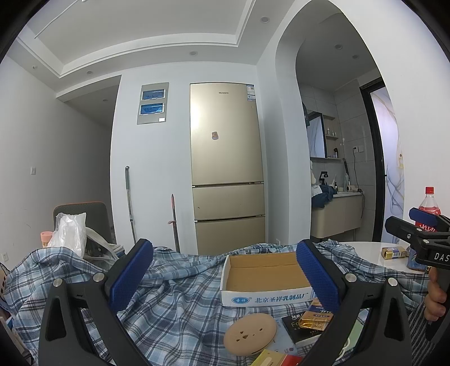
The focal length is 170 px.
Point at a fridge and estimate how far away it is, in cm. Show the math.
Position in the image: (225, 141)
Edges: (192, 169), (262, 166)
Apparent size = sqrt((262 - 192)^2 + (169 - 166)^2) = 70 px
True size: about 51.1 cm
Distance from the camera = focal length * true size / apparent size = 170 * 51.1 / 70 = 124.1 cm
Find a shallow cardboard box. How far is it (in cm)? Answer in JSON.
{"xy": [272, 278], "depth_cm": 37.1}
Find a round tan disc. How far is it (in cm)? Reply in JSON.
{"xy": [253, 330], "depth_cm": 18.0}
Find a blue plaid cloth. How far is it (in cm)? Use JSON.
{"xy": [160, 313], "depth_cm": 24.9}
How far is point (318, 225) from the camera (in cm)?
146.5
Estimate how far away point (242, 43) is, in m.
1.360
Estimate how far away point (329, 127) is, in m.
1.892
